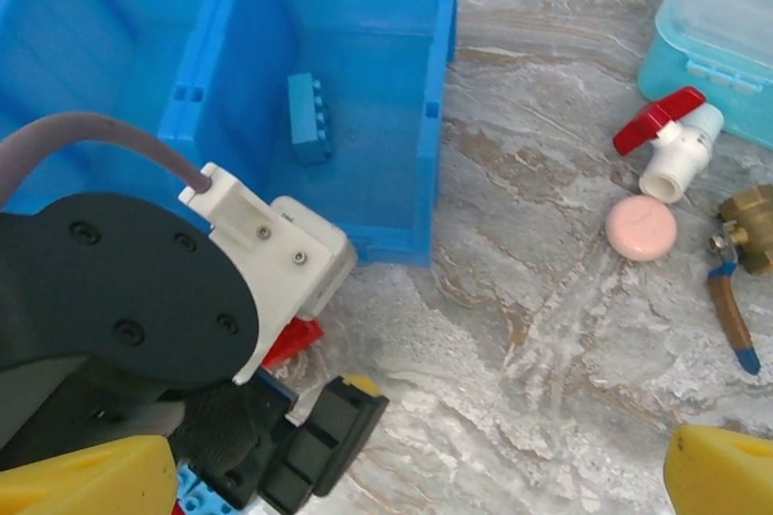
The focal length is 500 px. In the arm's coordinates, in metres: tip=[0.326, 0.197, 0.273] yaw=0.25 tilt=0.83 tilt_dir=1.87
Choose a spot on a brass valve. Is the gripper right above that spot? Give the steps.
Brass valve: pixel (760, 228)
Spot straight below the gripper: (443, 465)
Gap right in the image ≈ 0.223 m
Gap up in the image ≈ 0.145 m
Image right, in the arm's axes = (cos(yaw), sin(yaw)) = (cos(0.25), sin(0.25)) = (0.969, 0.247)
Image up, in the arm's axes = (-sin(yaw), cos(yaw)) = (-0.247, 0.969)
Move = gap right × image right + gap up × image up = 0.223 × (0.969, 0.247) + 0.145 × (-0.247, 0.969) = (0.180, 0.196) m
New position = tip + move = (0.326, 0.197) + (0.180, 0.196) = (0.506, 0.393) m
Length of the move = √(0.180² + 0.196²) = 0.266 m
Lined up (within 0.02 m)? 0.266 ≥ 0.02, so no
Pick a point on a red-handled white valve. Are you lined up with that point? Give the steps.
Red-handled white valve: pixel (670, 142)
Spot straight below the gripper: (443, 465)
Gap right in the image ≈ 0.173 m
Gap up in the image ≈ 0.214 m
Image right, in the arm's axes = (cos(yaw), sin(yaw)) = (cos(0.25), sin(0.25)) = (0.969, 0.247)
Image up, in the arm's axes = (-sin(yaw), cos(yaw)) = (-0.247, 0.969)
Move = gap right × image right + gap up × image up = 0.173 × (0.969, 0.247) + 0.214 × (-0.247, 0.969) = (0.115, 0.250) m
New position = tip + move = (0.326, 0.197) + (0.115, 0.250) = (0.441, 0.447) m
Length of the move = √(0.115² + 0.250²) = 0.275 m
Lined up (within 0.02 m)? 0.275 ≥ 0.02, so no
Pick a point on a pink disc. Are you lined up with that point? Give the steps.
Pink disc: pixel (640, 228)
Spot straight below the gripper: (443, 465)
Gap right in the image ≈ 0.147 m
Gap up in the image ≈ 0.154 m
Image right, in the arm's axes = (cos(yaw), sin(yaw)) = (cos(0.25), sin(0.25)) = (0.969, 0.247)
Image up, in the arm's axes = (-sin(yaw), cos(yaw)) = (-0.247, 0.969)
Move = gap right × image right + gap up × image up = 0.147 × (0.969, 0.247) + 0.154 × (-0.247, 0.969) = (0.104, 0.186) m
New position = tip + move = (0.326, 0.197) + (0.104, 0.186) = (0.430, 0.383) m
Length of the move = √(0.104² + 0.186²) = 0.213 m
Lined up (within 0.02 m)? 0.213 ≥ 0.02, so no
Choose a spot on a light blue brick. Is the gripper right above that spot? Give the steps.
Light blue brick: pixel (307, 116)
Spot straight below the gripper: (443, 465)
Gap right in the image ≈ -0.093 m
Gap up in the image ≈ 0.249 m
Image right, in the arm's axes = (cos(yaw), sin(yaw)) = (cos(0.25), sin(0.25)) = (0.969, 0.247)
Image up, in the arm's axes = (-sin(yaw), cos(yaw)) = (-0.247, 0.969)
Move = gap right × image right + gap up × image up = -0.093 × (0.969, 0.247) + 0.249 × (-0.247, 0.969) = (-0.152, 0.218) m
New position = tip + move = (0.326, 0.197) + (-0.152, 0.218) = (0.174, 0.415) m
Length of the move = √((-0.152)² + 0.218²) = 0.266 m
Lined up (within 0.02 m)? 0.266 ≥ 0.02, so no
